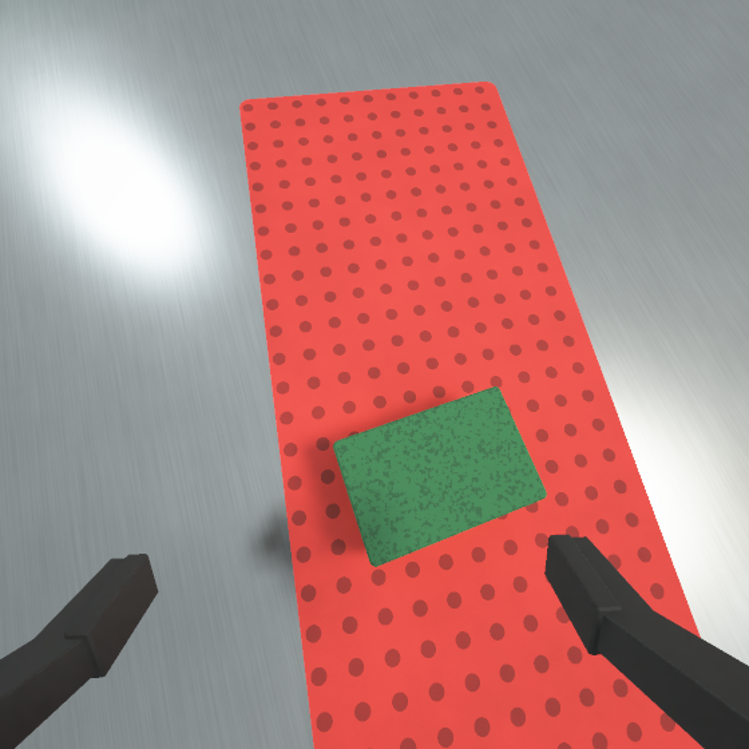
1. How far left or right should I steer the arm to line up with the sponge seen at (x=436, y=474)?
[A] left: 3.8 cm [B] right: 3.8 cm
B
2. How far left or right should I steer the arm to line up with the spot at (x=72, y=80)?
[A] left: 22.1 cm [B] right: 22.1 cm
A
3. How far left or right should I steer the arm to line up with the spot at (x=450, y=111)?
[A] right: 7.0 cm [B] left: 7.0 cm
A
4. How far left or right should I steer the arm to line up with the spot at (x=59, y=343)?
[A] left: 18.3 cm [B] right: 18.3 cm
A
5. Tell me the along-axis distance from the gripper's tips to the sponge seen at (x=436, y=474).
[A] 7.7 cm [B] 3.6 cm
A
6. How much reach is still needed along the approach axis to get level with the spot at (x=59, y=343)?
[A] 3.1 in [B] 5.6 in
B
